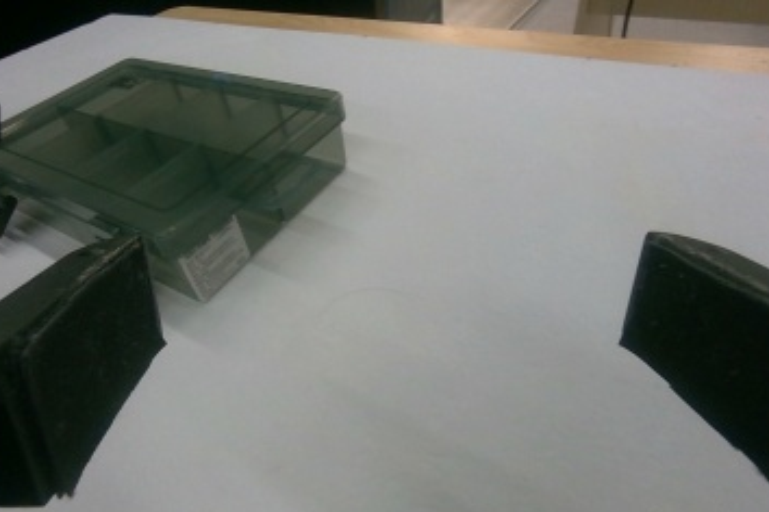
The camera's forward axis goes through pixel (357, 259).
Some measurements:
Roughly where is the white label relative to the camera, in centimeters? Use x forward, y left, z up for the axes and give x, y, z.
(22.3, 6.6, 0.1)

